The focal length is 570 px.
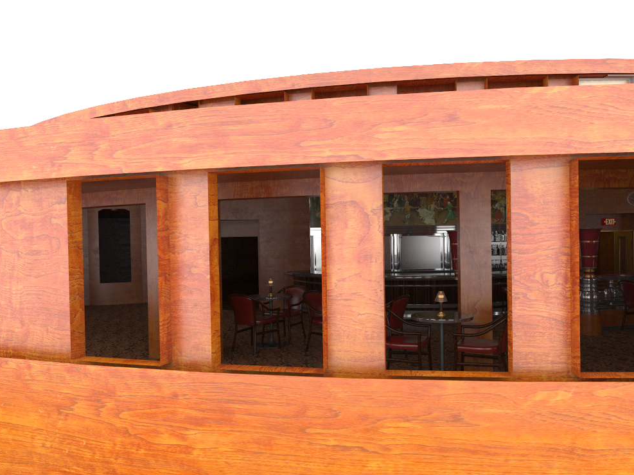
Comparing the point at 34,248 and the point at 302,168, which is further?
the point at 34,248

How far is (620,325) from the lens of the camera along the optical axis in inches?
358

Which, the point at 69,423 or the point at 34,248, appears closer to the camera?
the point at 69,423

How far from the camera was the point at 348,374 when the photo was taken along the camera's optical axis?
4068 mm

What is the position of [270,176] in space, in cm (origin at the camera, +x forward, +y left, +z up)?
(636, 51, 68)

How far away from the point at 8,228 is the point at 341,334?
315 cm

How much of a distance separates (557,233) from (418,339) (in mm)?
2262

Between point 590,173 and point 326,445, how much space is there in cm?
434

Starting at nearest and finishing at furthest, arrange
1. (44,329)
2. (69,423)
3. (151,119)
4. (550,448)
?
(550,448), (151,119), (69,423), (44,329)

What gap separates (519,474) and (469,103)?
2.43 meters

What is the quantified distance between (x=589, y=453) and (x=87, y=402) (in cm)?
363

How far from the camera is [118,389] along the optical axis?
4.33 metres

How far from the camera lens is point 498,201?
15927mm

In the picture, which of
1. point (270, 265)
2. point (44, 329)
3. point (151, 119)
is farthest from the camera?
point (270, 265)

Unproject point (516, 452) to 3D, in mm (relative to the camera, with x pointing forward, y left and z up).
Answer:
(3673, -1295, -1397)

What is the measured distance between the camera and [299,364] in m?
6.95

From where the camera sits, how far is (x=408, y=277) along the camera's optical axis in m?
12.7

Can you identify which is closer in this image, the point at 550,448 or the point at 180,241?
the point at 550,448

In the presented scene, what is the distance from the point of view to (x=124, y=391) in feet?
14.1

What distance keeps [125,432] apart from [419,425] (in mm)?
2213

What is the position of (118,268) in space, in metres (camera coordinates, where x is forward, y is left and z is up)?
(24.32, 8.46, -1.33)

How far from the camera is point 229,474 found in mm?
4054

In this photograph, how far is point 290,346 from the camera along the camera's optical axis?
26.6ft
